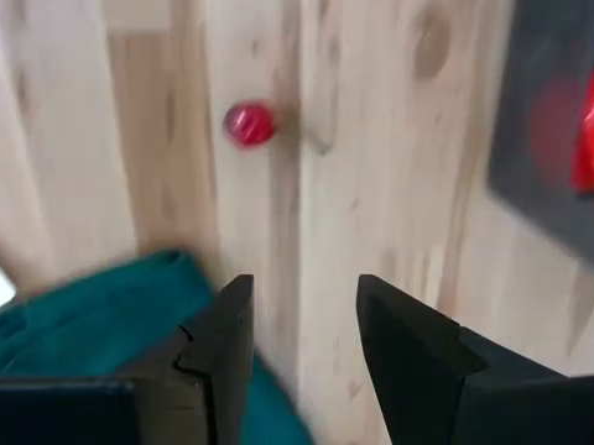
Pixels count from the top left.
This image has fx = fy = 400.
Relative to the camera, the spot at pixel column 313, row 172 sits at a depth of 213 mm.
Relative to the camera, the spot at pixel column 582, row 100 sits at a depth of 162 mm.
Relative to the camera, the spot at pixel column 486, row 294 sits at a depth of 261 mm.
